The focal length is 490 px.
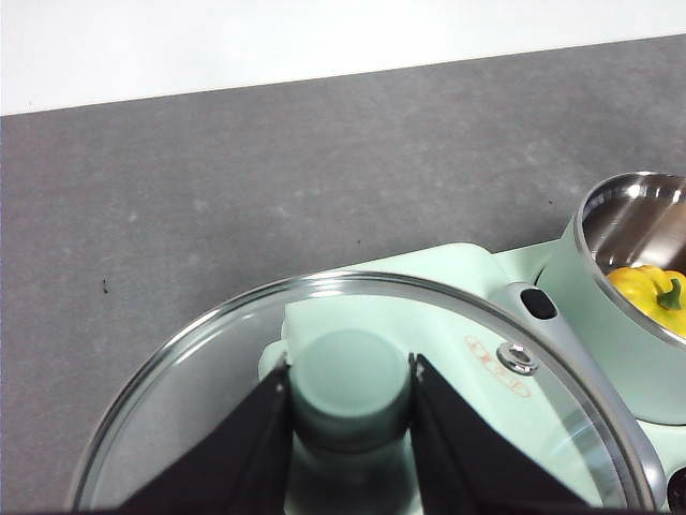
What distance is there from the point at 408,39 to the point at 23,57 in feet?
1.506

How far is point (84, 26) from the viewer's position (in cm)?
51.6

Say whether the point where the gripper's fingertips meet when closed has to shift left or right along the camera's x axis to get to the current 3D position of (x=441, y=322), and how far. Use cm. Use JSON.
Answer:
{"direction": "right", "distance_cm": 3.2}

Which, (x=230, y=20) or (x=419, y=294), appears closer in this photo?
(x=419, y=294)

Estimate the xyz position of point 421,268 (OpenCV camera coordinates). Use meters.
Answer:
(0.051, 0.008, 0.352)

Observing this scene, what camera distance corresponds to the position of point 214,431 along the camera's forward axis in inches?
3.40

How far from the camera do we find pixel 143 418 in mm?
156

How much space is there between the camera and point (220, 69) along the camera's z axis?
605 millimetres

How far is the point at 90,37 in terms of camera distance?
1.729 feet

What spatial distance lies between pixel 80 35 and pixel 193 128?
0.473 ft

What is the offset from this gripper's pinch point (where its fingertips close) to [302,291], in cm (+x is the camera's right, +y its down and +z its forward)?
(-2.0, -1.7, 6.3)

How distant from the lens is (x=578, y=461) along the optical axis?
0.148m

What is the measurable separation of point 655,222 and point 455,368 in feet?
0.890

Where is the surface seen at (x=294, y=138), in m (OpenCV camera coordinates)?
(-0.067, -0.140, 0.573)

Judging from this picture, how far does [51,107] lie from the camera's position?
0.571 meters

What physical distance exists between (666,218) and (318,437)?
0.346 m

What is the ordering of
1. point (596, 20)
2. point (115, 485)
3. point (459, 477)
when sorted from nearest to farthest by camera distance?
point (459, 477)
point (115, 485)
point (596, 20)

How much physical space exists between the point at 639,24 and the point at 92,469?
0.940 meters

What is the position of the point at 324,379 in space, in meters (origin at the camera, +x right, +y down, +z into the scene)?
(-0.006, 0.027, 0.110)

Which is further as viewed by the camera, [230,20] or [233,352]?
[230,20]

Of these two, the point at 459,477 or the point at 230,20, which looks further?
the point at 230,20

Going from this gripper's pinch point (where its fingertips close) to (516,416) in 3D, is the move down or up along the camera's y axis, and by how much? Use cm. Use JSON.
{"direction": "down", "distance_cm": 2.2}

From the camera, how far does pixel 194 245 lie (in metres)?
0.462

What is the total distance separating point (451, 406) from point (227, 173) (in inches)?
18.70

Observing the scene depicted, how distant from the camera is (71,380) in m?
0.370

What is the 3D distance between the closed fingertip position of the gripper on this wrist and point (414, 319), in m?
0.062

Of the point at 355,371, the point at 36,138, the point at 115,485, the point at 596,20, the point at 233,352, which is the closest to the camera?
the point at 355,371
